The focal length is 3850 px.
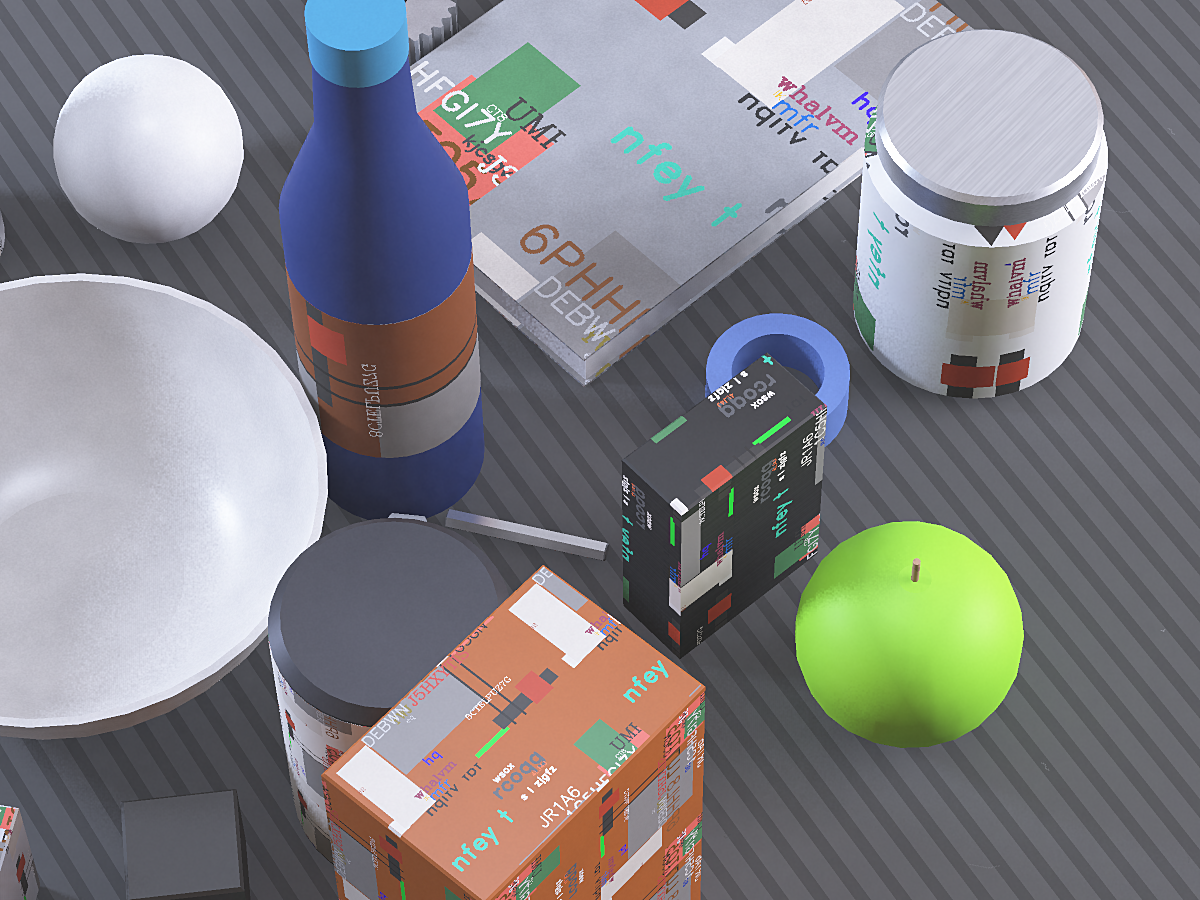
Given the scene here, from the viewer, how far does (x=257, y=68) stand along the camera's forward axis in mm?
1423

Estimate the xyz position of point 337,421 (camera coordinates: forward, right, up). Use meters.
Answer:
(1.267, -0.086, 0.009)

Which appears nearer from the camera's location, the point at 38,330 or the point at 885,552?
the point at 885,552

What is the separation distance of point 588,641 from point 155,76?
0.344 metres

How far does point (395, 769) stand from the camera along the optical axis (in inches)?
41.90

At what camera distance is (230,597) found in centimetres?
128.1

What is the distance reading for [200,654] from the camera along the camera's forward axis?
4.156 ft

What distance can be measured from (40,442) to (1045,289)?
1.133 feet

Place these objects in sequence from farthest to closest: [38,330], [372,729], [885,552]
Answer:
[38,330] > [885,552] > [372,729]

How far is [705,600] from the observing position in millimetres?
1260

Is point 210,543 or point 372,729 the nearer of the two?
point 372,729

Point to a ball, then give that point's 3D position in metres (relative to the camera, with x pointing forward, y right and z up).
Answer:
(148, 149), at (1.326, -0.156, 0.104)

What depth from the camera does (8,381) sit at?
1311mm

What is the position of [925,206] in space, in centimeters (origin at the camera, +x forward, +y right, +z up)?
(125.6, 10.6, 7.9)

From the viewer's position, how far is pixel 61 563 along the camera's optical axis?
1.297 meters

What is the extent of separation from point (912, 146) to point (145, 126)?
0.881ft

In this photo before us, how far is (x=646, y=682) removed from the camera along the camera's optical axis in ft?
3.540

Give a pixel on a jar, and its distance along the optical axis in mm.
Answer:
(979, 213), 1248 mm

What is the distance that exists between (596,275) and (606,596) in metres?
0.123
